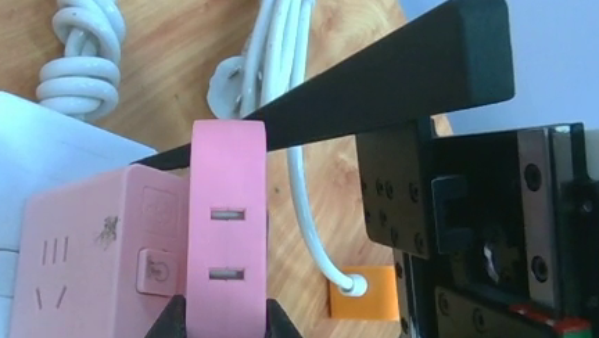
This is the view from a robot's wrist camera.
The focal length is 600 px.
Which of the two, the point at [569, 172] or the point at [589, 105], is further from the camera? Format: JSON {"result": "point at [589, 105]"}
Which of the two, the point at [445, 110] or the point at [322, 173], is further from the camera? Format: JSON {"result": "point at [322, 173]"}
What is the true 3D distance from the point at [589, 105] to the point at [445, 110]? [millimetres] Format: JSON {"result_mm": 448}
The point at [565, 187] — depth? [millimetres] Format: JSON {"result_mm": 130}
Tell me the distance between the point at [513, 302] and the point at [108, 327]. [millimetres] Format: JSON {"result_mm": 99}
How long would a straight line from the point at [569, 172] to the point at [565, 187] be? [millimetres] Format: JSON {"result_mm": 3}
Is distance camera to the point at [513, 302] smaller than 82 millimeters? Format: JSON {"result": false}
